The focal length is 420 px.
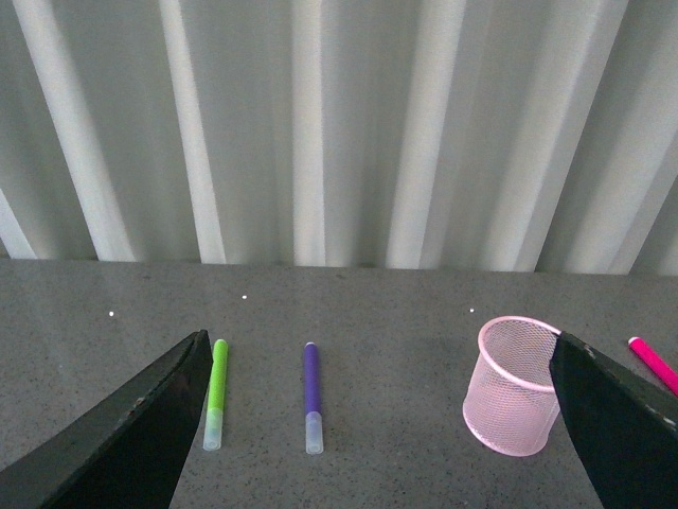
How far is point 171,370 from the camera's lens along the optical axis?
0.268 feet

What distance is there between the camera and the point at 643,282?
0.662 m

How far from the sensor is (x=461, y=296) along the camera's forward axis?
0.607m

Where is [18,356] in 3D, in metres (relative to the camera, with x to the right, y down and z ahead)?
(-0.360, 0.108, 0.469)

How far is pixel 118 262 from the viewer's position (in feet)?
2.109

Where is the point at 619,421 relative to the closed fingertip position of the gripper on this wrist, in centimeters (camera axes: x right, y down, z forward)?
(4.4, 0.9, -2.3)

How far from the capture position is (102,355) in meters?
0.475

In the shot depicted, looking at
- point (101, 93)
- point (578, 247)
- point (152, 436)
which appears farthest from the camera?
point (578, 247)

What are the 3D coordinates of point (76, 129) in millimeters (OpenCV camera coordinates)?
(-330, -164, 526)

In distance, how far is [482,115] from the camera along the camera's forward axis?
1.894 ft

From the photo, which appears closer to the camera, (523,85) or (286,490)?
(286,490)

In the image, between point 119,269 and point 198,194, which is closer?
point 198,194

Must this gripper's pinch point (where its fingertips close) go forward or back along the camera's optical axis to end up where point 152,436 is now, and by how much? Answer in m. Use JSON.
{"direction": "back", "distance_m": 0.027}

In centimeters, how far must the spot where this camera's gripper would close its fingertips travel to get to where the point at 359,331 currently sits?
43.6

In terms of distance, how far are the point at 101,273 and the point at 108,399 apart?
2.047 feet

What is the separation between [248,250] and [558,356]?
60.0 cm

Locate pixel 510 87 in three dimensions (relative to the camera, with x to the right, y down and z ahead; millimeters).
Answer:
(226, -229, 556)

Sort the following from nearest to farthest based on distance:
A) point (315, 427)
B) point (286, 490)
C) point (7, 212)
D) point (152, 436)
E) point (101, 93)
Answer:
1. point (152, 436)
2. point (286, 490)
3. point (315, 427)
4. point (101, 93)
5. point (7, 212)

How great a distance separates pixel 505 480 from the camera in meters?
0.368

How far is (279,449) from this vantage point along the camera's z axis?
385mm

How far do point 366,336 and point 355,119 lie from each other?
280 millimetres

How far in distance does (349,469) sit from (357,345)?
16.1cm

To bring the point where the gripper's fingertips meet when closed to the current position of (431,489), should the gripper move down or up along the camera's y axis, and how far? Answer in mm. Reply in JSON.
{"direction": "down", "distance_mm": 174}

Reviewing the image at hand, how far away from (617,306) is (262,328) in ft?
1.647

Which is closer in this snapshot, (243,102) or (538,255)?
(243,102)

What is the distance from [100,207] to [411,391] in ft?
1.590

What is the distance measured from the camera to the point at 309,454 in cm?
38.1
